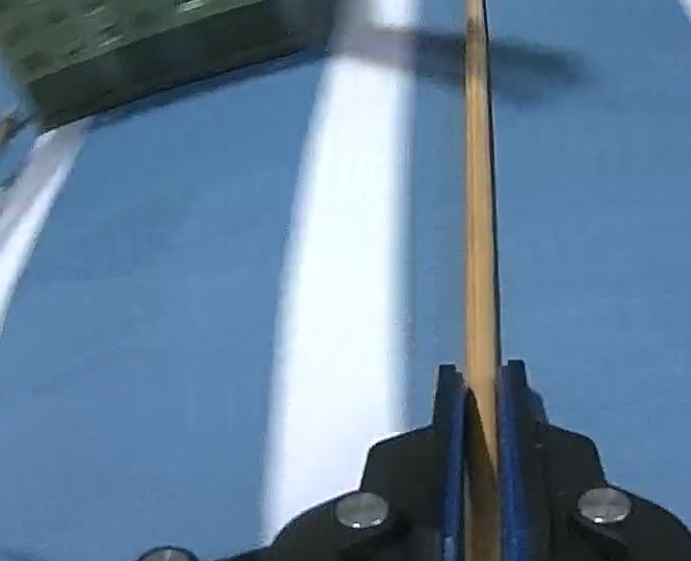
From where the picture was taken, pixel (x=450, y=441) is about 9 centimeters away.
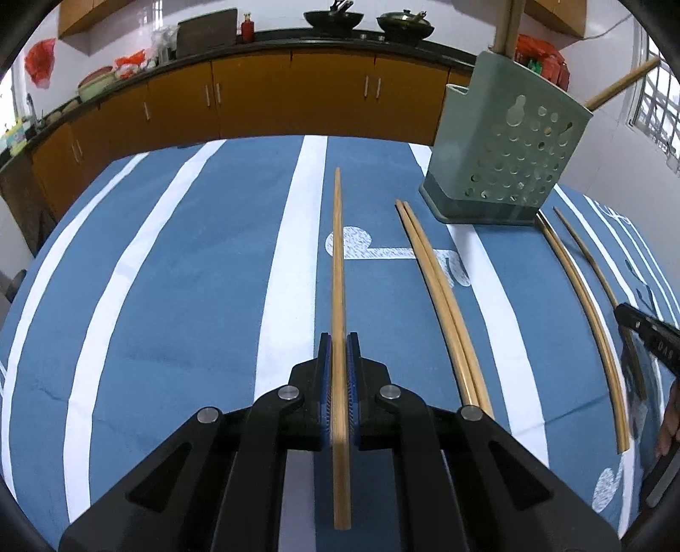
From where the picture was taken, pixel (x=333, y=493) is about 8 centimeters away.
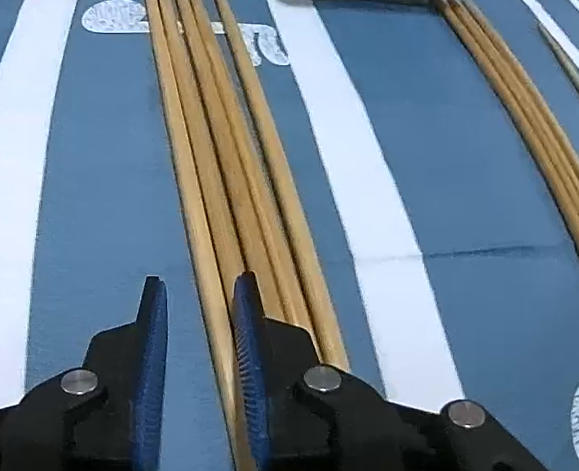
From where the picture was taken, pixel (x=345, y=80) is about 21 centimeters away.
